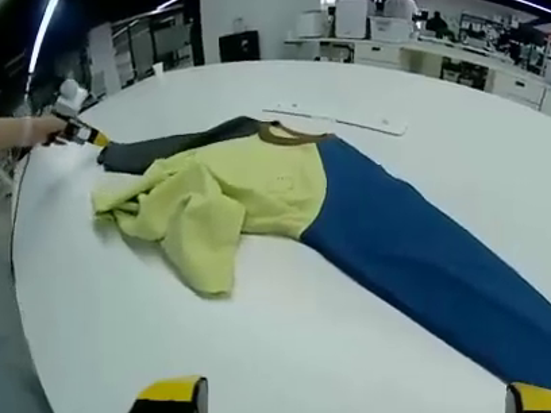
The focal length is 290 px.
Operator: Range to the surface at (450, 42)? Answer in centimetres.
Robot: approximately 364.1 centimeters
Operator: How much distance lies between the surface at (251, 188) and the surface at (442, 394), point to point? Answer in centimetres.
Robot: approximately 23.9 centimeters
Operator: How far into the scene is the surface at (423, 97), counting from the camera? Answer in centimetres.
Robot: approximately 60.0 centimeters
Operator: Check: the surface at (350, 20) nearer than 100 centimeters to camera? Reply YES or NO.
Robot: NO
